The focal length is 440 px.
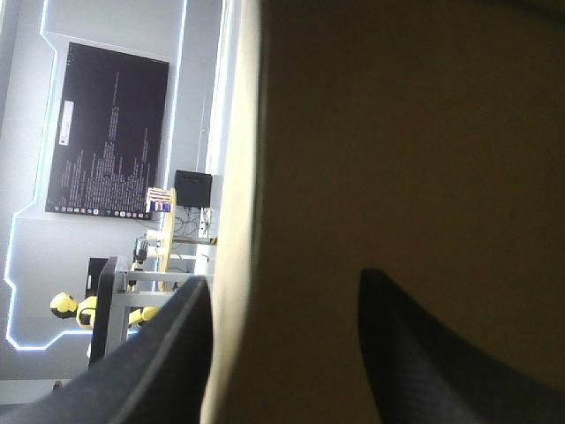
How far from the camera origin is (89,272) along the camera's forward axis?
5.18m

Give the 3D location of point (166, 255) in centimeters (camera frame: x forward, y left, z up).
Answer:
(453.4, 116.8, -67.8)

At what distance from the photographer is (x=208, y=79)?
5874mm

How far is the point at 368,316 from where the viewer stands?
0.11m

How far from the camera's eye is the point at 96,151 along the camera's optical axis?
5289 millimetres

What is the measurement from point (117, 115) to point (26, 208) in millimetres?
1487

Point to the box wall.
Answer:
[397, 132]

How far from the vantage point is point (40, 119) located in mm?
5106

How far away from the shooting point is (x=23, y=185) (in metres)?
4.98

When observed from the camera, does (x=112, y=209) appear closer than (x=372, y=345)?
No

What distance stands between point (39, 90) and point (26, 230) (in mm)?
1625

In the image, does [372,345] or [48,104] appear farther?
[48,104]

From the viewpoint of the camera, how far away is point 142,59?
555.5cm

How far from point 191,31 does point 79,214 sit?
275.2 centimetres

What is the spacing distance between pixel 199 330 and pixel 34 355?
5.83 m

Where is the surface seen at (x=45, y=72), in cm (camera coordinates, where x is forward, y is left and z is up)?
(514.7, 272.5, 137.3)

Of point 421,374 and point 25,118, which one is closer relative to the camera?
point 421,374

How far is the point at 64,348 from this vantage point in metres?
5.03
